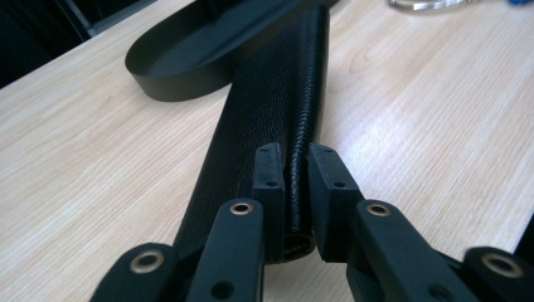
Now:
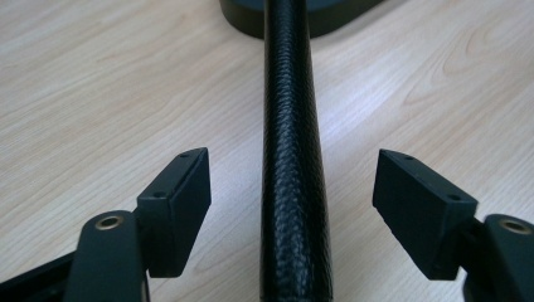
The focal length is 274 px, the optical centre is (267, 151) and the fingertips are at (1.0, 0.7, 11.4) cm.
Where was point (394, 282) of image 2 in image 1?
out of view
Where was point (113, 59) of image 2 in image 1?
[43, 146]
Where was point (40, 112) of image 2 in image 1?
out of view
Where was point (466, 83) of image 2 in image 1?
[351, 97]
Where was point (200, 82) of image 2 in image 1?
[113, 149]
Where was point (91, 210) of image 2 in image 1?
out of view
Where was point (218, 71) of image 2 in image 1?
[130, 136]
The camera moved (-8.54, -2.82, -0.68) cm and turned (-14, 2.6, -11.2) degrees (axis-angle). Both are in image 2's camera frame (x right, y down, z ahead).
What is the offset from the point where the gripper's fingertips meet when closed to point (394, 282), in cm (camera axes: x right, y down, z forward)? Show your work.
In image 1: out of view, so can't triangulate
Estimated depth ~ 15.1 cm
Right of the camera = (x - centre x) * depth / focal length = (394 - 267) * 15.1 / 274 = 7.0 cm
Down from the camera = (y - centre y) * depth / focal length = (282 - 151) * 15.1 / 274 = 7.2 cm
Offset = (right, down, depth) - fingertips = (7.0, 7.2, 15.1) - (1.0, 0.7, 11.4) = (6.0, 6.5, 3.7) cm
Would closing now pinch that exact spot? no
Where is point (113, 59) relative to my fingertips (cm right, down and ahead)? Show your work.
In image 1: (43, 146)
Lens distortion: small
Corrected for the turn = (43, 146) rotated by (14, -2.6, 11.2) degrees = (20, 26)
Shift in x = 20 - 113 = -93 px
Pixels from centre = 20 - 267 = -247 px
Depth = (focal length * move right - pixels from centre * move ahead) / shift = (274 * (-8.54) - (-247) * (-0.68)) / (-93) = (-2339.96 - 167.96) / (-93) = -2507.92 / (-93) = 27.0 cm
Right of the camera = (x - centre x) * depth / focal length = (113 - 267) * 27.0 / 274 = -15.2 cm
Down from the camera = (y - centre y) * depth / focal length = (59 - 151) * 27.0 / 274 = -9.1 cm
Offset = (right, down, depth) - fingertips = (-15.2, -9.1, 27.0) - (1.0, 0.7, 11.4) = (-16.2, -9.8, 15.6) cm
Would closing now pinch that exact spot? no
